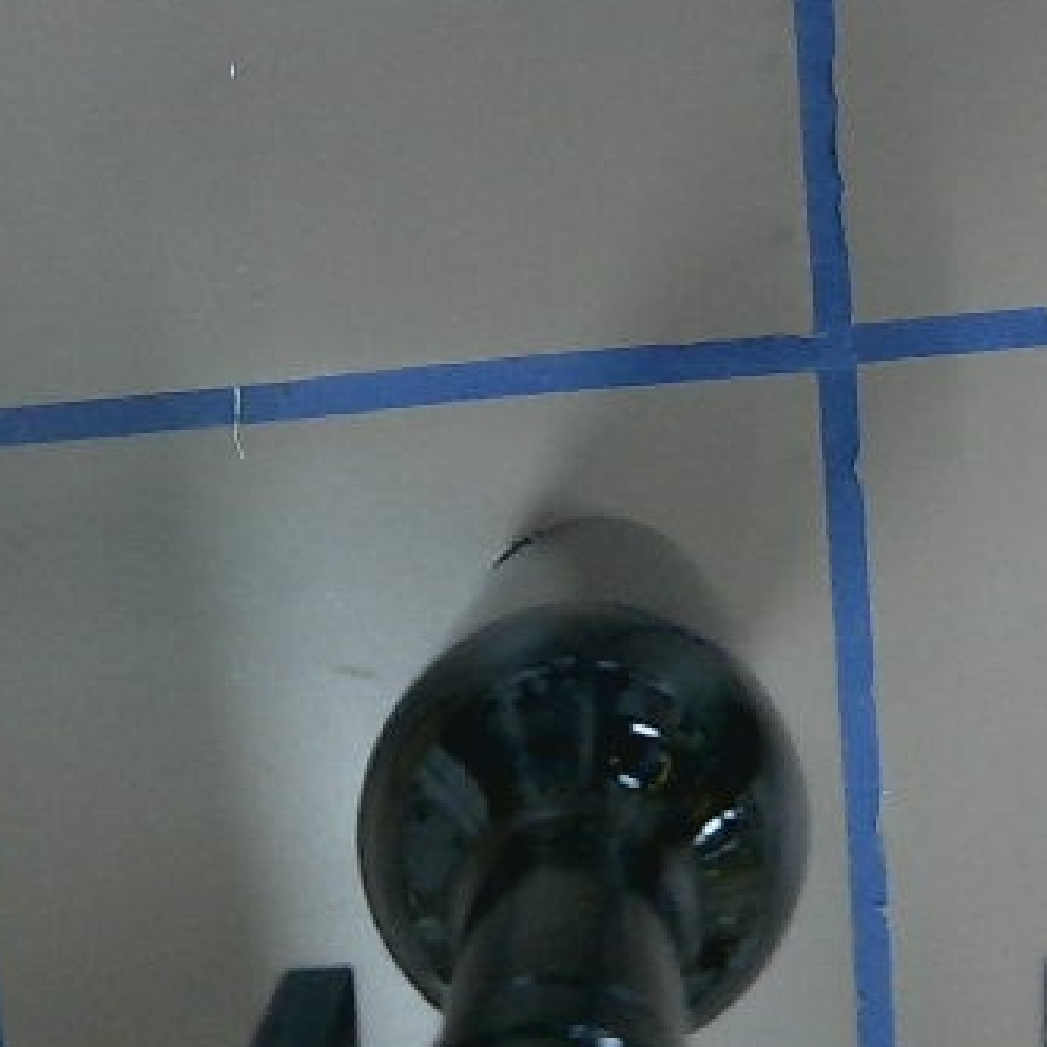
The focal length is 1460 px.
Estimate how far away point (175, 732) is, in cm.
38.5
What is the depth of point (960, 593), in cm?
37.7
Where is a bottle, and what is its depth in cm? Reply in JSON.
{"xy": [583, 798], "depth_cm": 20.3}
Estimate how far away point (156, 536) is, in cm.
37.9
